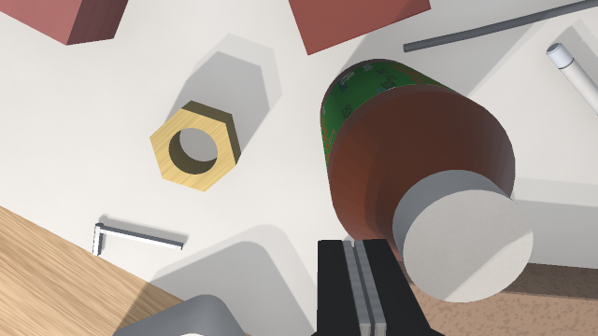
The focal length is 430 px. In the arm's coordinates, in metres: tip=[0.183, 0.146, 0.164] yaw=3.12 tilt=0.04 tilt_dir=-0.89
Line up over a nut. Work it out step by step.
Nut: pixel (187, 165)
Where the gripper would land: (327, 145)
Offset right in the image: about -0.074 m
Offset up in the image: about -0.007 m
Image right, in the arm's axes = (cos(yaw), sin(yaw)) = (cos(3.12), sin(3.12)) = (-1.000, 0.022)
Image up, in the arm's axes = (-sin(yaw), cos(yaw)) = (-0.022, -1.000)
Move = offset right * image right + offset up * image up = -0.074 * (-1.000, 0.022) + (-0.007) * (-0.022, -1.000) = (0.074, 0.005) m
Target = tip + move = (0.183, 0.146) + (0.074, 0.005) = (0.257, 0.151) m
Length of the move = sqrt(0.074^2 + 0.005^2) = 0.074 m
Lined up before the move (within 0.02 m)? 0.074 >= 0.02, so no
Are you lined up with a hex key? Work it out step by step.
Hex key: pixel (129, 235)
Where the gripper would land: (327, 145)
Offset right in the image: about -0.114 m
Offset up in the image: about -0.051 m
Image right, in the arm's axes = (cos(yaw), sin(yaw)) = (cos(3.12), sin(3.12)) = (-1.000, 0.022)
Image up, in the arm's axes = (-sin(yaw), cos(yaw)) = (-0.022, -1.000)
Move = offset right * image right + offset up * image up = -0.114 * (-1.000, 0.022) + (-0.051) * (-0.022, -1.000) = (0.115, 0.048) m
Target = tip + move = (0.183, 0.146) + (0.115, 0.048) = (0.298, 0.194) m
Length of the move = sqrt(0.115^2 + 0.048^2) = 0.125 m
Lined up (within 0.02 m)? 0.125 >= 0.02, so no
